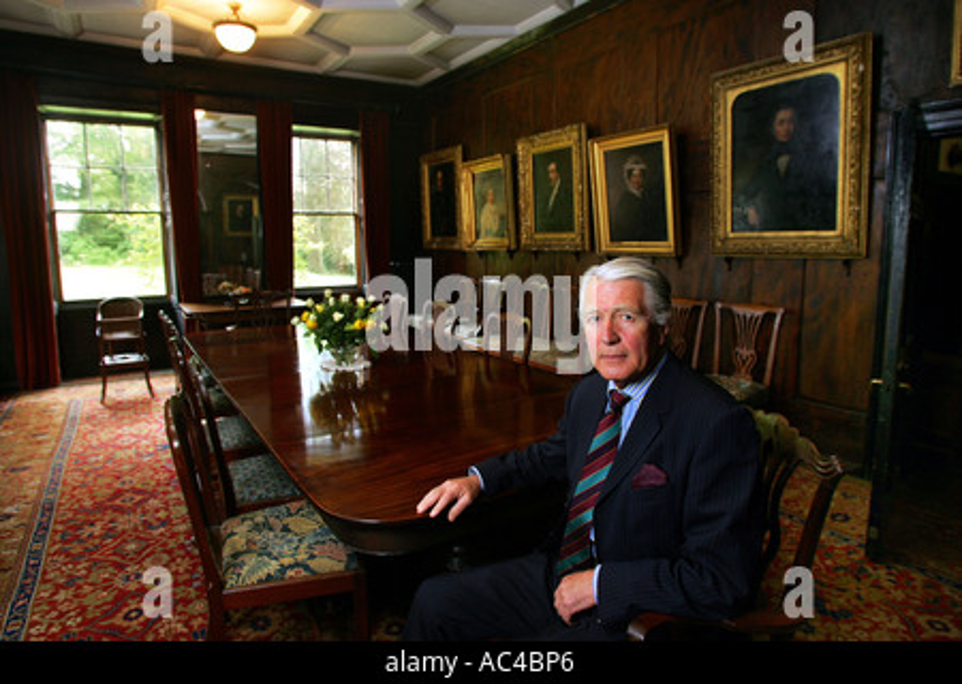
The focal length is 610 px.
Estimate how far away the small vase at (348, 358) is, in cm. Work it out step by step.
Edges: (320, 364), (368, 357)
True size: about 26.3 cm
Size in pixels = sqrt((368 - 320)^2 + (364 - 357)^2) = 49 px
Depth = focal length * true size / size in pixels = 610 * 26.3 / 49 = 327.4 cm
